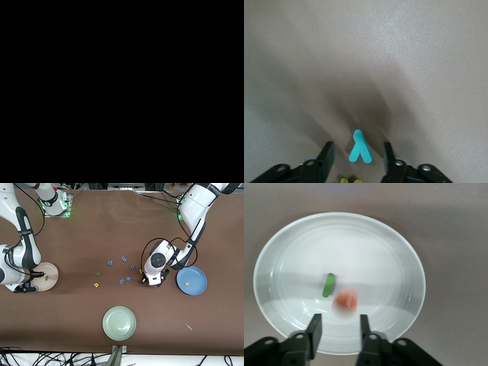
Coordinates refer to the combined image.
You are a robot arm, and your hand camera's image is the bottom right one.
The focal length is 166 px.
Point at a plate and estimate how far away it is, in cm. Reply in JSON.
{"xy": [385, 246], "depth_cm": 18.4}
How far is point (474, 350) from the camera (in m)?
0.267
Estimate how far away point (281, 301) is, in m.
0.214
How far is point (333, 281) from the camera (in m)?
0.204
